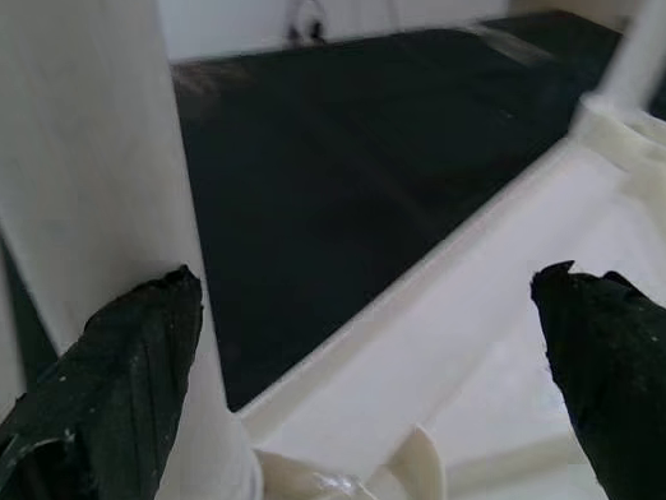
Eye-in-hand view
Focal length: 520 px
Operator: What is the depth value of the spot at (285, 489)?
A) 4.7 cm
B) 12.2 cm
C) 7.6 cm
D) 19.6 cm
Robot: D
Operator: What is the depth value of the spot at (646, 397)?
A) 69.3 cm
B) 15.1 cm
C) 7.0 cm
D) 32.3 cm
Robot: C
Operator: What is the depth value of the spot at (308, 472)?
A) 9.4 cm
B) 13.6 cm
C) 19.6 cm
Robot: C
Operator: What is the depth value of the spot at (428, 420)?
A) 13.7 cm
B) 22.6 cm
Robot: B
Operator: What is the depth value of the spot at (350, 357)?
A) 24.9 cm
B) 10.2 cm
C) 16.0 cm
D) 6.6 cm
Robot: A
